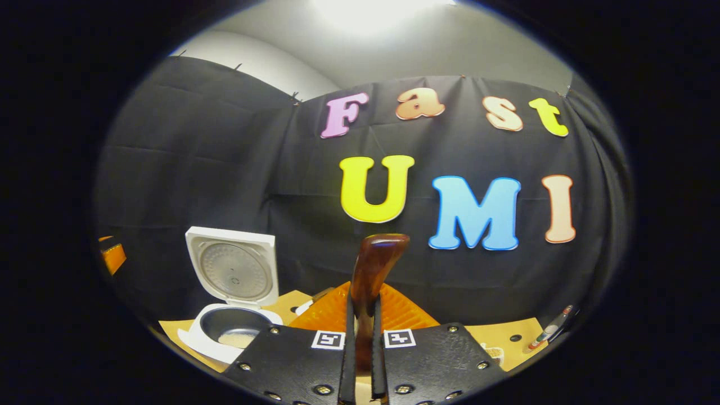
distance from camera to the wooden spoon seen at (376, 264)?
(A) 153 millimeters
(B) 88 millimeters
Answer: B
distance from camera to the surface at (499, 162)?
(A) 2496 millimeters
(B) 1148 millimeters
(C) 243 millimeters
(D) 528 millimeters
Answer: D
distance from camera to the surface at (347, 142)?
(A) 1191 millimeters
(B) 819 millimeters
Answer: B
distance from camera to the surface at (404, 161)?
(A) 1237 millimeters
(B) 2209 millimeters
(C) 388 millimeters
(D) 693 millimeters
Answer: D
distance from camera to the surface at (413, 95)?
(A) 218 millimeters
(B) 492 millimeters
(C) 327 millimeters
(D) 739 millimeters
Answer: D
